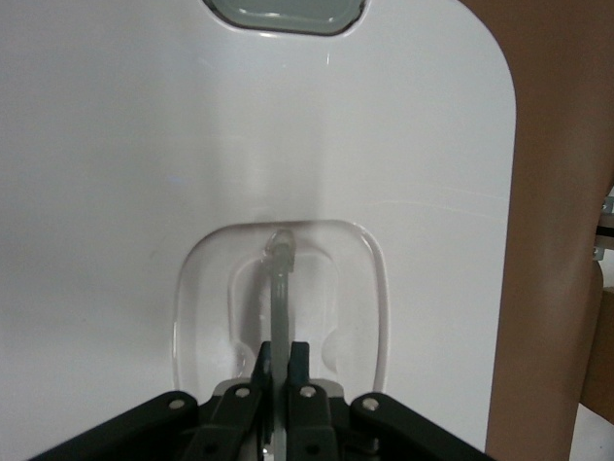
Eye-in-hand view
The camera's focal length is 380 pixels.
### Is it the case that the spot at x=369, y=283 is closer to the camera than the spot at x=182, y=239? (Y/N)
N.

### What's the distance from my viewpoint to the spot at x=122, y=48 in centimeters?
About 15.0 centimetres.

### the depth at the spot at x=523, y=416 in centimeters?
About 47.1 centimetres.

